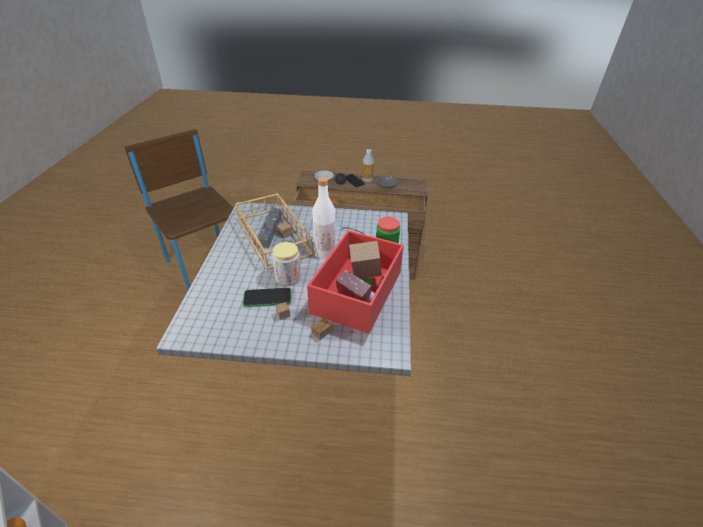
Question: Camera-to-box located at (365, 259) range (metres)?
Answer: Its depth is about 1.26 m.

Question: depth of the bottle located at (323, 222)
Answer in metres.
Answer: About 1.39 m.

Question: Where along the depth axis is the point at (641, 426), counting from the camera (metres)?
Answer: 2.05 m, roughly.

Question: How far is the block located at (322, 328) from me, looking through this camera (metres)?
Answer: I'd estimate 1.21 m.

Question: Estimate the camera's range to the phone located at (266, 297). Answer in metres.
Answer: It's 1.34 m away.

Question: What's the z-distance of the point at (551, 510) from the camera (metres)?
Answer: Its depth is about 1.75 m.

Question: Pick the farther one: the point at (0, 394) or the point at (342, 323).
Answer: The point at (0, 394) is more distant.

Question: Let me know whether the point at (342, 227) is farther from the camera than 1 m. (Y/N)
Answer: Y.

